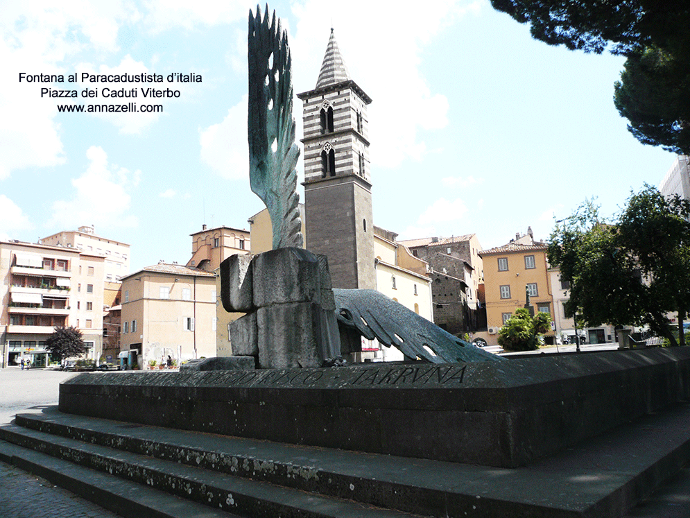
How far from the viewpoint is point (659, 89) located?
12.3m

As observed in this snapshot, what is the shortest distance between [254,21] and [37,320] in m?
56.0

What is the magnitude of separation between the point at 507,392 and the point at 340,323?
536cm

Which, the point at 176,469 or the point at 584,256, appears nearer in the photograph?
the point at 176,469

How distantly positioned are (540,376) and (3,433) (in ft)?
23.8

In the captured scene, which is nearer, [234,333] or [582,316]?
[234,333]

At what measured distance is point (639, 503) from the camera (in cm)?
263

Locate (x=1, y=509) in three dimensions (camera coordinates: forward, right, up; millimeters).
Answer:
(4188, -2755, -2005)

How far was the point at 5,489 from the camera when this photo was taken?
4832 mm

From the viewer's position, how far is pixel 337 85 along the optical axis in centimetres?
3226

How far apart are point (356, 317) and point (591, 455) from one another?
5.13 metres

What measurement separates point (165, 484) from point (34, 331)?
57820 mm

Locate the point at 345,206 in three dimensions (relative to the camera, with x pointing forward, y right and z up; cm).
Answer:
(3100, 0, 308)

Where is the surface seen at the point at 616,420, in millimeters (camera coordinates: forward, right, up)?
(4122, 2140, -1272)

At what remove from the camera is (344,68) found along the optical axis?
3341 cm

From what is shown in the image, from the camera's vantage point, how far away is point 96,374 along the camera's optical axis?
7.16 m

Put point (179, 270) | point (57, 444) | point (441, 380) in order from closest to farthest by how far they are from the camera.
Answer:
point (441, 380), point (57, 444), point (179, 270)

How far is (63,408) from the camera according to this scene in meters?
7.61

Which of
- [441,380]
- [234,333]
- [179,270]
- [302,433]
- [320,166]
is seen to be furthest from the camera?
[179,270]

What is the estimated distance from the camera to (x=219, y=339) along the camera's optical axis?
36.0m

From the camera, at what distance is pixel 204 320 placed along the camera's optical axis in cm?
4739

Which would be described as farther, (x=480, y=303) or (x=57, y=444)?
(x=480, y=303)

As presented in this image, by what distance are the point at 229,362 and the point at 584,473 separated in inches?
179
